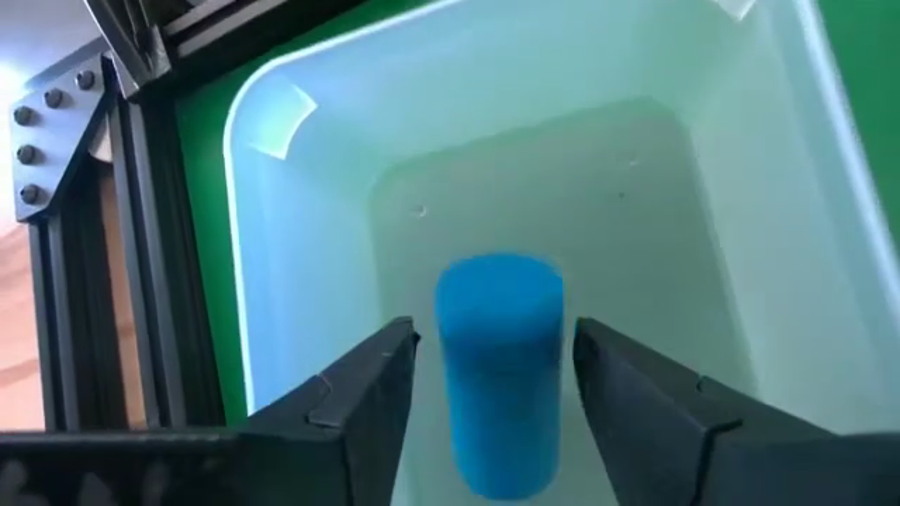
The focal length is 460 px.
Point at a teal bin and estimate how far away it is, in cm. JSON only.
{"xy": [611, 138], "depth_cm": 15.0}
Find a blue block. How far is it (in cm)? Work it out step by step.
Location: (498, 297)
Edges: (446, 377), (558, 377)
Apparent size = 558 − 446 = 112 px
True size ≈ 2.6 cm
Distance = focal length × true size / apparent size = 460 × 2.6 / 112 = 10.7 cm
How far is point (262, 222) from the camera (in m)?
0.117
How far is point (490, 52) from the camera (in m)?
0.113
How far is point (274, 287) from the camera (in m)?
0.116
